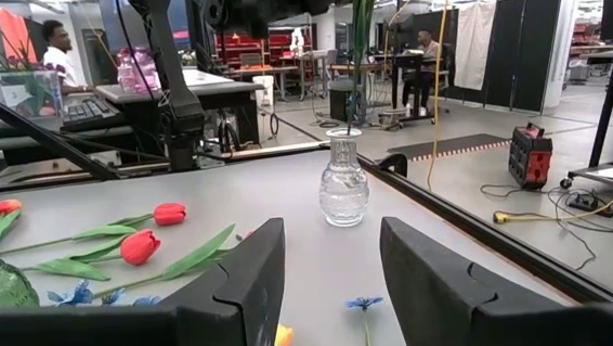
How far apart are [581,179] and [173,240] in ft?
11.972

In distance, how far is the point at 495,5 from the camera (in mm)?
5290

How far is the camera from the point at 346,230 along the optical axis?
1.638 feet

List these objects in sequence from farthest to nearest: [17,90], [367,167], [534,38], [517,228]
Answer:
[534,38] → [517,228] → [17,90] → [367,167]

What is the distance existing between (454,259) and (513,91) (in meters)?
6.395

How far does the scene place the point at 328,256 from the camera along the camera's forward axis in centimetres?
43.6

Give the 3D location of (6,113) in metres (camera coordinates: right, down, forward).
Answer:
(-0.528, -0.105, 0.607)

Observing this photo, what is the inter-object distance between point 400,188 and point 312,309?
36.0 cm

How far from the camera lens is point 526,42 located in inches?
204.99

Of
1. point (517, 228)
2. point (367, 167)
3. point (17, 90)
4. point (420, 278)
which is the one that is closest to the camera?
point (420, 278)

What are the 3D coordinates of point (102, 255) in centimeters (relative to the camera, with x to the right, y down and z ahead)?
(-26.2, 10.6, 44.6)

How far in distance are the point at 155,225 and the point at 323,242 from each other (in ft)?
0.835

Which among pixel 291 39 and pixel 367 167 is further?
pixel 291 39

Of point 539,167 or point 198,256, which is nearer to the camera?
point 198,256

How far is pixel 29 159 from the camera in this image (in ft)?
3.025

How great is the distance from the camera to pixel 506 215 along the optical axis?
2.560 m

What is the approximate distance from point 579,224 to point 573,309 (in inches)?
118.03

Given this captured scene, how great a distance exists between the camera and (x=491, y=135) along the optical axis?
4.652 m

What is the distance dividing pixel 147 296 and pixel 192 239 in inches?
4.88

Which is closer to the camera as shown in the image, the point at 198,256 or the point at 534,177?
the point at 198,256

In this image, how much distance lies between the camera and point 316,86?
576.6cm

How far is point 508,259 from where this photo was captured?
0.422 metres

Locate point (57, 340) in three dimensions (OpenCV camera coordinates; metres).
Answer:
(-0.026, 0.017, 0.035)
